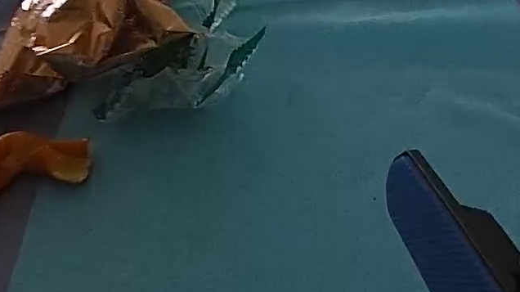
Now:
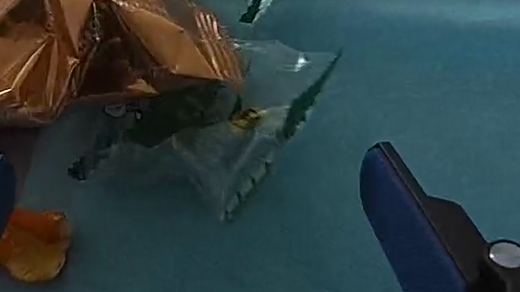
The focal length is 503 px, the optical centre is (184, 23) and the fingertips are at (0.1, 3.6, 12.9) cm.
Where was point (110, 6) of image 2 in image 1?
out of view
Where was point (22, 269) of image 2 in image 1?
[61, 173]
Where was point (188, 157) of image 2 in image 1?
[176, 81]
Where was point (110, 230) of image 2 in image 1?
[120, 150]
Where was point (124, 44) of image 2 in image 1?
[137, 21]
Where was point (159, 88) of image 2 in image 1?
[160, 43]
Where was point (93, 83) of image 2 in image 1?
[117, 48]
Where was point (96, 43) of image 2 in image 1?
[122, 20]
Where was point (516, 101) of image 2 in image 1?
[385, 64]
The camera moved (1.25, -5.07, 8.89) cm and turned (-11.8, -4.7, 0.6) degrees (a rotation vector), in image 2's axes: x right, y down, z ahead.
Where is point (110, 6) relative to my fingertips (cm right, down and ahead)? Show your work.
Match in image 1: out of view, so can't triangulate
Depth by eye ≈ 11.9 cm
Right of the camera = (x - centre x) · depth / focal length = (110 - 184) · 11.9 / 503 = -1.8 cm
Down from the camera = (y - centre y) · depth / focal length = (6 - 23) · 11.9 / 503 = -0.4 cm
Offset = (right, down, depth) - fingertips = (-1.8, -0.4, 11.9) - (0.1, 3.6, 12.9) = (-1.9, -4.0, -1.0) cm
Would the fingertips close on that exact spot? no
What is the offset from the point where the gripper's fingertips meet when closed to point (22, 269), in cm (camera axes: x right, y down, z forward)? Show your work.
Match in image 1: (61, 173)
Lens distortion: too large to triangulate
Depth by eye ≈ 13.4 cm
Right of the camera ≈ -4.9 cm
Down from the camera ≈ 7.5 cm
Offset = (right, down, depth) - fingertips = (-4.9, 7.5, 13.4) - (0.1, 3.6, 12.9) = (-5.0, 3.9, 0.5) cm
Would the fingertips close on that exact spot? no
